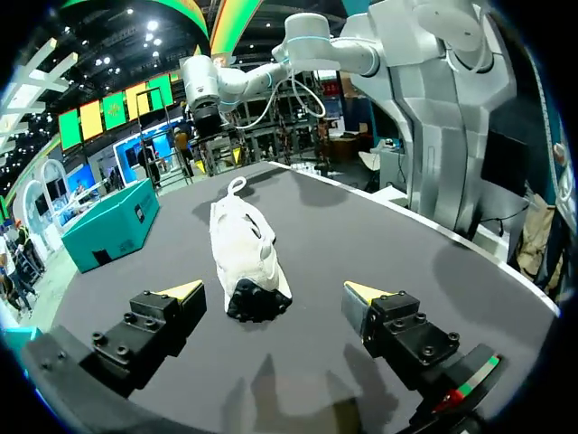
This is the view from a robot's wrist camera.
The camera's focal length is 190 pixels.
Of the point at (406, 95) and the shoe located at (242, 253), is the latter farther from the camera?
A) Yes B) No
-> B)
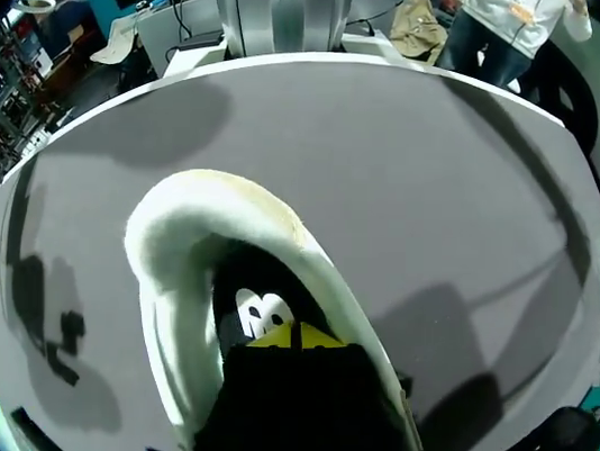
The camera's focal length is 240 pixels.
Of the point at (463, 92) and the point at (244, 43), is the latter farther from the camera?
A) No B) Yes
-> B)
